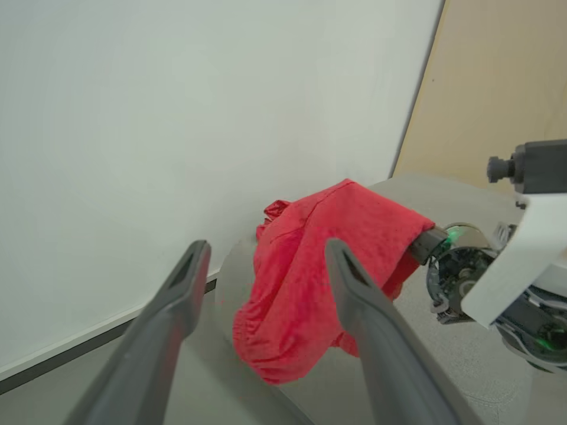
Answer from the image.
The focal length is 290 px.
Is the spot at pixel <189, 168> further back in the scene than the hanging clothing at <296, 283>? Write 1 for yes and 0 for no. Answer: 1
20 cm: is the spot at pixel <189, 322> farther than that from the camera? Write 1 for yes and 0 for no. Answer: 0
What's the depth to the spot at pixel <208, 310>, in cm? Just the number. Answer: 85.4
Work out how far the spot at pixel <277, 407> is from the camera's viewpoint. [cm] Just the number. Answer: 62.5
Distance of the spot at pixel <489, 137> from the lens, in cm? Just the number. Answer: 125.3
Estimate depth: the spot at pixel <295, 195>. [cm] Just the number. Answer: 107.8
